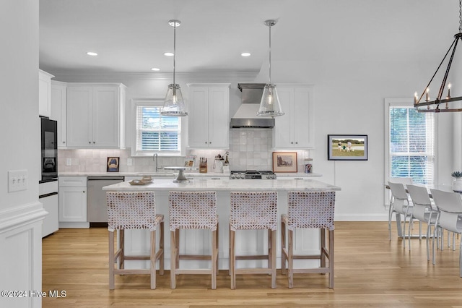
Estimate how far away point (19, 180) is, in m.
1.70
